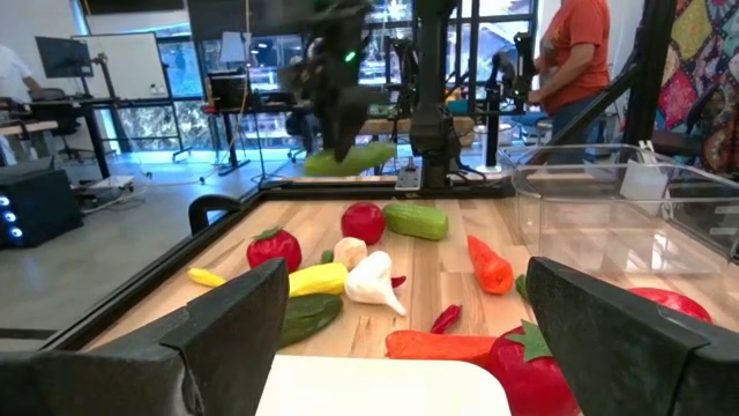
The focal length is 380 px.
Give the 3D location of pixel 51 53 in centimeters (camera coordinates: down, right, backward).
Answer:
(-131.4, -267.3, -307.9)

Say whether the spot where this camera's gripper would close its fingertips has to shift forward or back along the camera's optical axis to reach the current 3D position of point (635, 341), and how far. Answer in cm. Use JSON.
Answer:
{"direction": "back", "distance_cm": 4.2}

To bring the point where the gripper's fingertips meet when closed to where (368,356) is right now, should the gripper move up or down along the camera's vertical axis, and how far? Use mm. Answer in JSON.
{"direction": "down", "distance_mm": 114}

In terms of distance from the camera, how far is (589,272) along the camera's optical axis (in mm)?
456

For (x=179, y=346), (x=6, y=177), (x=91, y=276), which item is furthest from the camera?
(x=6, y=177)

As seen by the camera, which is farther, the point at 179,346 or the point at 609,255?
the point at 609,255

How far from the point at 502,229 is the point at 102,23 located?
5408 mm

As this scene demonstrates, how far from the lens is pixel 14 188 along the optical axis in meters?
2.693

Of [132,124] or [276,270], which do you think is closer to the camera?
[276,270]

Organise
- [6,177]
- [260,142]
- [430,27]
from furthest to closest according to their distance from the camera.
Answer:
[260,142] > [6,177] > [430,27]

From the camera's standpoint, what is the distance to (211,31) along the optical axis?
408.0 centimetres

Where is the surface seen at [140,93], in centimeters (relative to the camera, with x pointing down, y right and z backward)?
(-131.2, -256.8, -409.2)

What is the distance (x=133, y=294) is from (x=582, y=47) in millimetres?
2065

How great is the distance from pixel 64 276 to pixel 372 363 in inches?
115.29

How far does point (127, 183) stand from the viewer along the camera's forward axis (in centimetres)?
376.2

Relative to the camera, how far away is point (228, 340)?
7.3 centimetres

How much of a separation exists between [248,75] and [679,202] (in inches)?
154.92

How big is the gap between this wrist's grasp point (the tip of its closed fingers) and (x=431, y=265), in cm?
39.8

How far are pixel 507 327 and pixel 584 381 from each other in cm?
30.9

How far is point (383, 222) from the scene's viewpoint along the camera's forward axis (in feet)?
1.887

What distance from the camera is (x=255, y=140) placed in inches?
170.18

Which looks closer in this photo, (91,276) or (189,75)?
(91,276)

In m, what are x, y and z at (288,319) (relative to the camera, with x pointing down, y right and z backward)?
(0.104, -0.082, -0.363)

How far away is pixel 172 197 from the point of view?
380.9 cm

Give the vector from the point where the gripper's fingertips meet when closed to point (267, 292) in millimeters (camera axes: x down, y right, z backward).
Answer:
(1, -36, 19)

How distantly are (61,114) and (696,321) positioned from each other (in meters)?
4.369

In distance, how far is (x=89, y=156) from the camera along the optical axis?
4.104m
